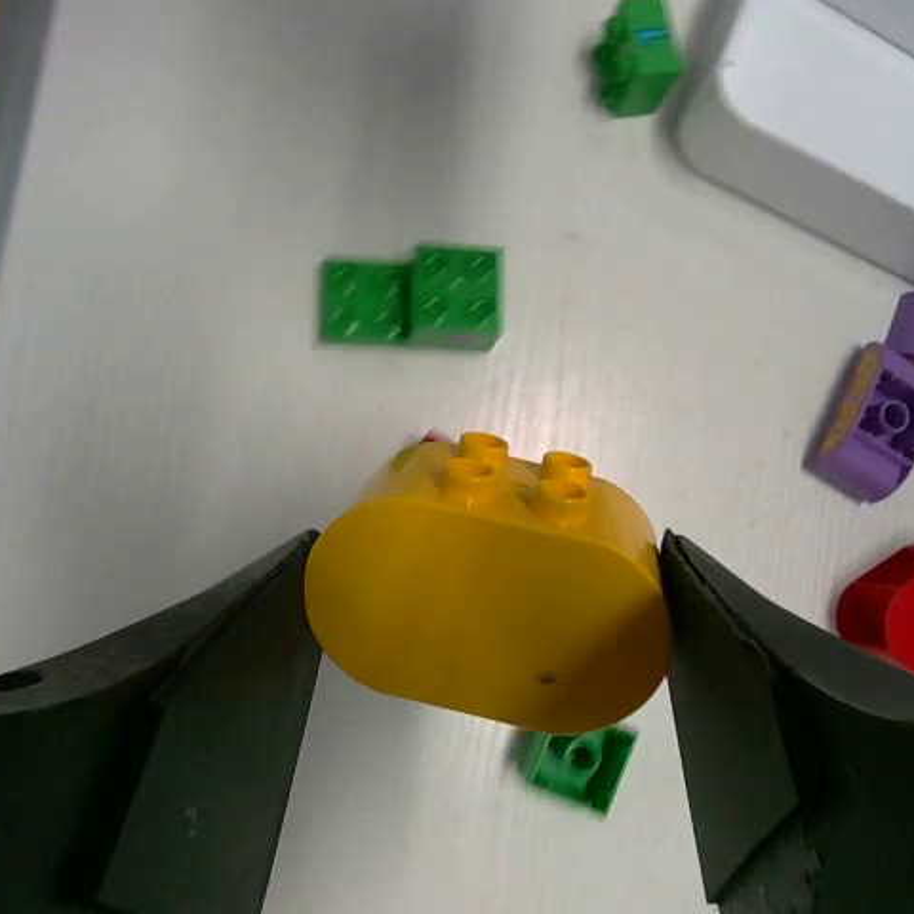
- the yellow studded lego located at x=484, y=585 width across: 59 mm
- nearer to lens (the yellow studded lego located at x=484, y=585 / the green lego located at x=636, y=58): the yellow studded lego
